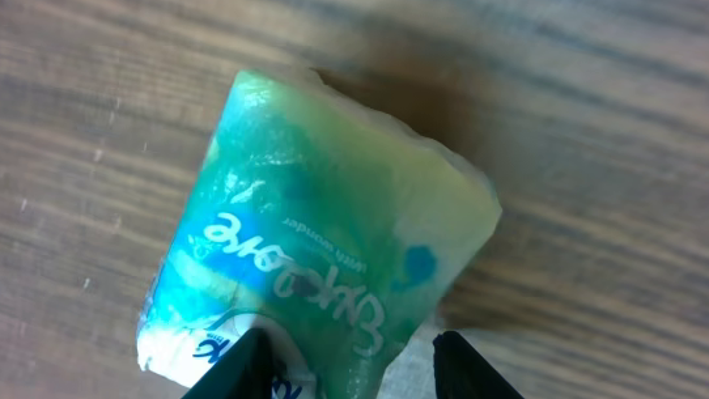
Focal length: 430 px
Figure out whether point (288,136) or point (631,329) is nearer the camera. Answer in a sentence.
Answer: Point (288,136) is closest.
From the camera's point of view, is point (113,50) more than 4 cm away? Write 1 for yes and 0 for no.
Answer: 1
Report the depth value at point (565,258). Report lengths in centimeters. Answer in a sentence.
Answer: I'd estimate 9.6 cm.
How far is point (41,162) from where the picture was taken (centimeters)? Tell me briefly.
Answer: 11.2 cm from the camera.
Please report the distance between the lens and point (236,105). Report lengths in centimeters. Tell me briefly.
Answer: Somewhere near 7.8 cm.
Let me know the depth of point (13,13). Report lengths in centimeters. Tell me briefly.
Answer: 10.3 cm.
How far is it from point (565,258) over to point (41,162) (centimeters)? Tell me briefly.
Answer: Best guess: 13.4 cm.
